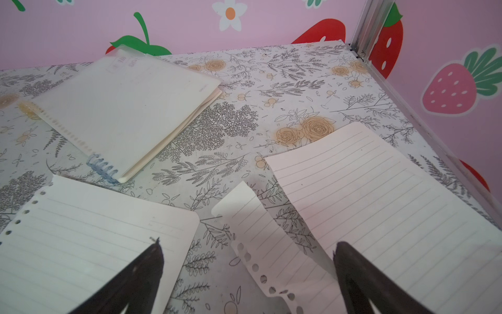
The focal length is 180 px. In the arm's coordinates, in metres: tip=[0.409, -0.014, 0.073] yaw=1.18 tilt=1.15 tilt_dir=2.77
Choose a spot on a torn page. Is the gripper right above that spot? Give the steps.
Torn page: at (381, 207)
Where the gripper would land: (252, 272)
Error right in the image ≈ 0.128 m
Error up in the image ≈ 0.052 m
Image right, in the arm's axes = (cos(yaw), sin(yaw)) = (cos(1.18), sin(1.18)) = (0.381, 0.925)
Image up, in the arm's axes = (-sin(yaw), cos(yaw)) = (-0.925, 0.381)
Move = error right × image right + error up × image up = 0.128 × (0.381, 0.925) + 0.052 × (-0.925, 0.381) = (0.001, 0.138) m
New position = tip + move = (0.409, -0.014) + (0.001, 0.138) = (0.410, 0.124) m
Length of the move = √(0.001² + 0.138²) = 0.138 m
Lined up (within 0.02 m)? 0.138 ≥ 0.02, so no
